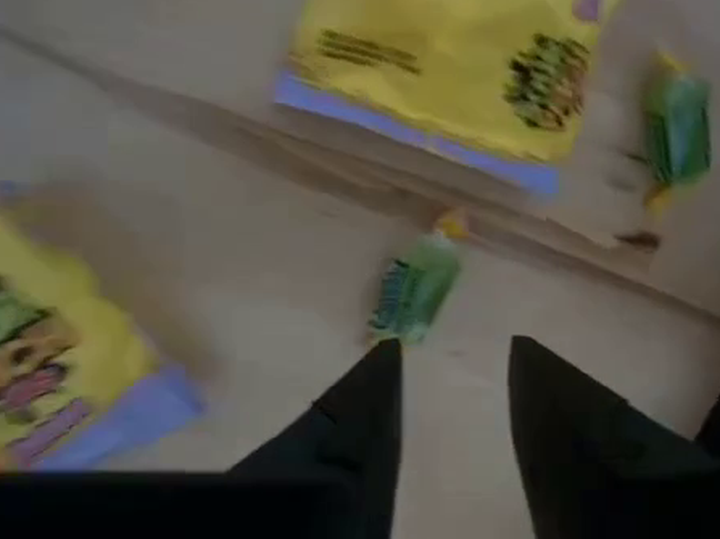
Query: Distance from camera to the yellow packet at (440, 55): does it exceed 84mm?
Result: Yes
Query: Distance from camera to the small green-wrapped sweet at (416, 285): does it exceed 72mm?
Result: Yes
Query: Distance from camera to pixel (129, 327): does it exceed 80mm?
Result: Yes
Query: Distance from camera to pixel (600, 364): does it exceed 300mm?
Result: No
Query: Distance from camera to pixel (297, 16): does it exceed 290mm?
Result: No
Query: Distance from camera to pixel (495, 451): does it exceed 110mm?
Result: Yes
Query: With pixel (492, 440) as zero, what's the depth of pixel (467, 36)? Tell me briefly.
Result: -47mm, approximately.
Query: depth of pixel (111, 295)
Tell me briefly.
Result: Its depth is about 144mm.
